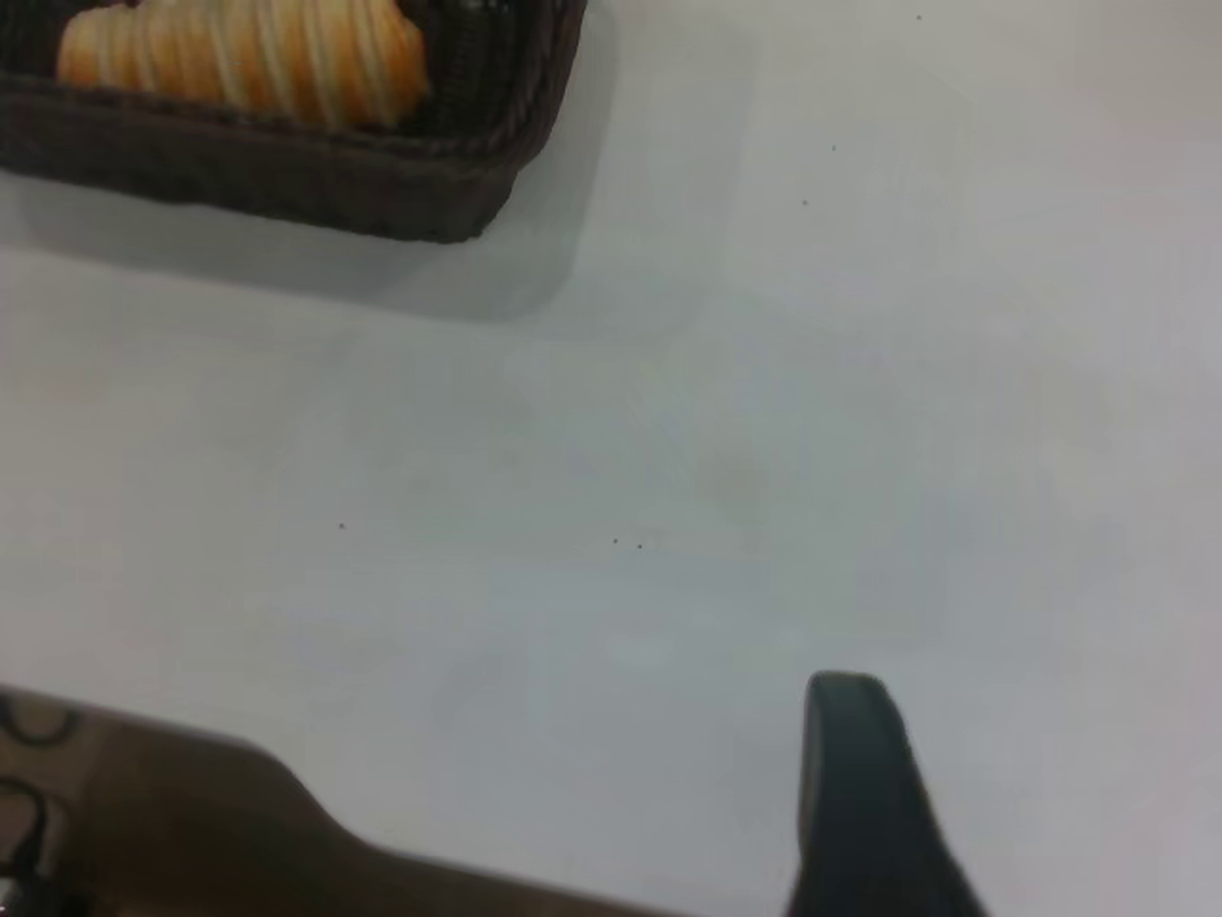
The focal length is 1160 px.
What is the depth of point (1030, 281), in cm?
51.9
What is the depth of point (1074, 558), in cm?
45.9
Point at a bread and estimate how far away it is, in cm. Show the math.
Pixel: (249, 60)
Endpoints: (58, 65), (424, 65)
Size in the image = 424 − 58 = 366 px
Real size ≈ 15.5 cm
Distance from the camera = focal length × real size ÷ size in the image = 1160 × 15.5 ÷ 366 = 49.1 cm
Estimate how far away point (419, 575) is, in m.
0.453
